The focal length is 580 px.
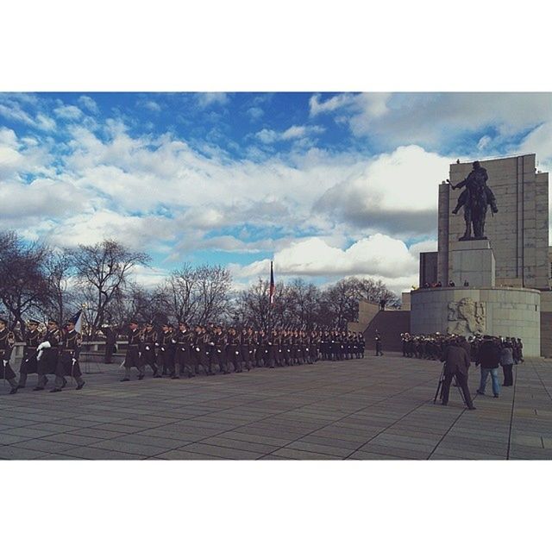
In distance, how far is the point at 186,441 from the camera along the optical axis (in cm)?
795

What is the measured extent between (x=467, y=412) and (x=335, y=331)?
21.1 metres

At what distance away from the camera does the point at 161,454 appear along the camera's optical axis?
7.12 meters

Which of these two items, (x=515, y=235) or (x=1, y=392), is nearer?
(x=1, y=392)

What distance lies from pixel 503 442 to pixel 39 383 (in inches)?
418

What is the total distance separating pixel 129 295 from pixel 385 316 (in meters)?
22.3

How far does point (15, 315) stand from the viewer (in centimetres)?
3294

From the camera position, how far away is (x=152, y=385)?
1530 centimetres

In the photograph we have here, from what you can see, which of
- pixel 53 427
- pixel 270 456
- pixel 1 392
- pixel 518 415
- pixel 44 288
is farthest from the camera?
pixel 44 288

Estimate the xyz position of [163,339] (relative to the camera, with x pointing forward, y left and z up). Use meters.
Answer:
(18.03, 3.52, -1.98)

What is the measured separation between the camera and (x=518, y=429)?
32.2 ft

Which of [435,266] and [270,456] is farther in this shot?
[435,266]

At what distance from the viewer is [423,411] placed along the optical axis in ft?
37.8

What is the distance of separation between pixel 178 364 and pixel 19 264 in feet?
67.8

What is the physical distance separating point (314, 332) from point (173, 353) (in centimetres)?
1290

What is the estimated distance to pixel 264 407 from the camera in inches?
448

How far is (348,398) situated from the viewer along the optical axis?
13203 mm

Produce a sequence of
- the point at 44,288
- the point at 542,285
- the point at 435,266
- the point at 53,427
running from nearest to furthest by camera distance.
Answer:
1. the point at 53,427
2. the point at 44,288
3. the point at 542,285
4. the point at 435,266

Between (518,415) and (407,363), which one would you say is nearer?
(518,415)

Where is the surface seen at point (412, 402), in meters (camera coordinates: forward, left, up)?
(13.05, -3.10, -2.86)

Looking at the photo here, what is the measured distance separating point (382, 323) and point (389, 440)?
139 ft

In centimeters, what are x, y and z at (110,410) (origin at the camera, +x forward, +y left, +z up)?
(1062, 304, -249)

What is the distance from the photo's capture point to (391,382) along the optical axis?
1797cm
